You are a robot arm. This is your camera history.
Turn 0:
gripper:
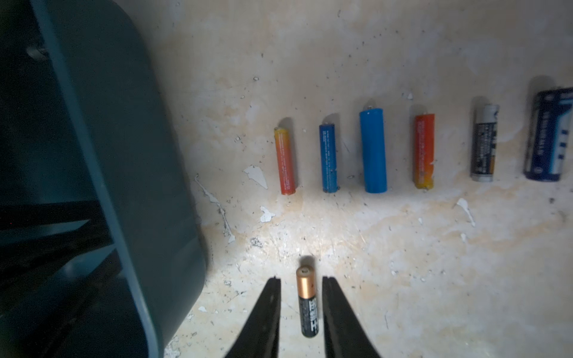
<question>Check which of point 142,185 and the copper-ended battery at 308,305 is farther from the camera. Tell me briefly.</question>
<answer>The copper-ended battery at 308,305, I'd say.</answer>
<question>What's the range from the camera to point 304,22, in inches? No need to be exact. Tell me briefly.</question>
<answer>That's 5 in.</answer>
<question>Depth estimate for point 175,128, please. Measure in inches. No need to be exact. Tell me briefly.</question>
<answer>Approximately 6 in.</answer>
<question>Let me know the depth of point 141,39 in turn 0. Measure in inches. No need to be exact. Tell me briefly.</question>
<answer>Looks like 5 in.</answer>
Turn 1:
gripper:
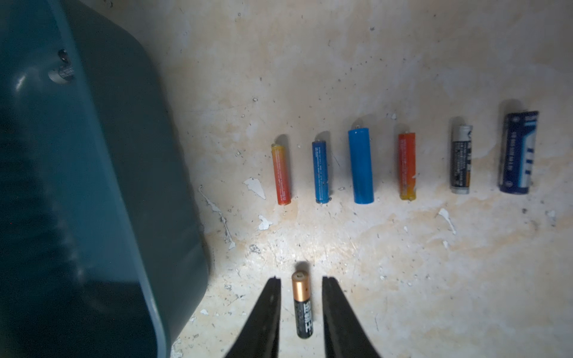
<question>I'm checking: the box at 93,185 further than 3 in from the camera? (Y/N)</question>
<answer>Y</answer>
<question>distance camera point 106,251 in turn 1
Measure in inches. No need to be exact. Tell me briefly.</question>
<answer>About 7 in.</answer>
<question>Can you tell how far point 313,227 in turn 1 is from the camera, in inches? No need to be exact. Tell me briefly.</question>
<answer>I'd estimate 6 in.</answer>
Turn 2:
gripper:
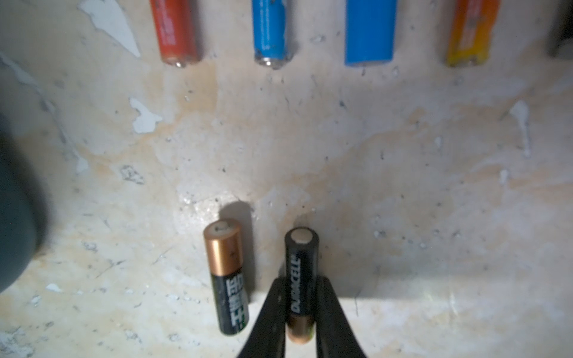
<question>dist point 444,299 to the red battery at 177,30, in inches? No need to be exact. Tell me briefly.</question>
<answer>Straight line: 6 in.</answer>
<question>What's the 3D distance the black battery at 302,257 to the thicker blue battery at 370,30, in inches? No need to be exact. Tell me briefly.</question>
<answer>Around 3 in.</answer>
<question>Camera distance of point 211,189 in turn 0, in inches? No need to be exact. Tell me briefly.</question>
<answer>About 6 in.</answer>
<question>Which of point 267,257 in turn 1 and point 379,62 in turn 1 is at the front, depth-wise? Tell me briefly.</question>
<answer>That's point 379,62 in turn 1.</answer>
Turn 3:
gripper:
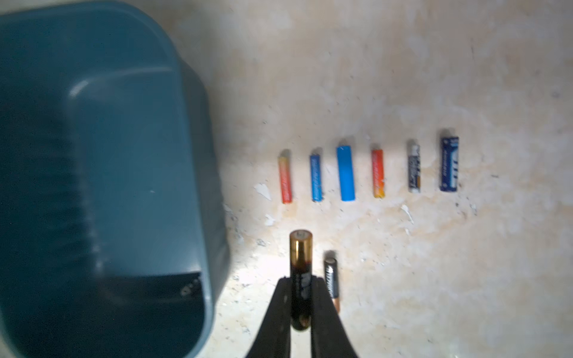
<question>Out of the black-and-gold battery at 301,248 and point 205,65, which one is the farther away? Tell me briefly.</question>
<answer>Point 205,65 is the more distant one.</answer>
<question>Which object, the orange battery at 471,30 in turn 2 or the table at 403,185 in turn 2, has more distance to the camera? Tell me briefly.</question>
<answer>The farther one is the table.</answer>
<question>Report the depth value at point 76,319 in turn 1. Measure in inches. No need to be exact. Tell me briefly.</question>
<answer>Somewhere near 7 in.</answer>
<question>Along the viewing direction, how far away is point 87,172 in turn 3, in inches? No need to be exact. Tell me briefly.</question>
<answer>I'd say 8 in.</answer>
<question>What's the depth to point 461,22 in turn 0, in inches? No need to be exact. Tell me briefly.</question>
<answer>That's 5 in.</answer>
